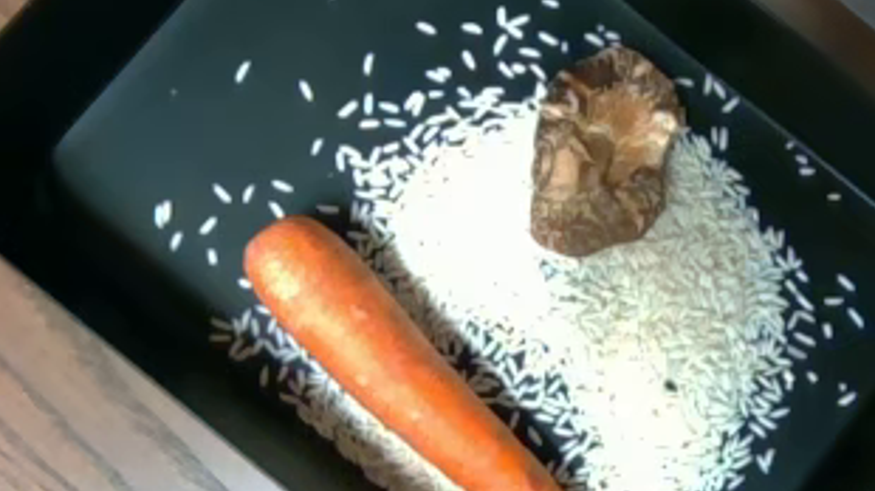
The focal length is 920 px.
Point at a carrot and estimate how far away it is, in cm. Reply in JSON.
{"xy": [323, 294], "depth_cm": 25.3}
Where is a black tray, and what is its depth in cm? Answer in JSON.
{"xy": [97, 119], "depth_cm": 28.4}
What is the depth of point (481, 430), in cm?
26.3
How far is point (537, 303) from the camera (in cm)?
28.5
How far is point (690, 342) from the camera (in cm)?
28.6
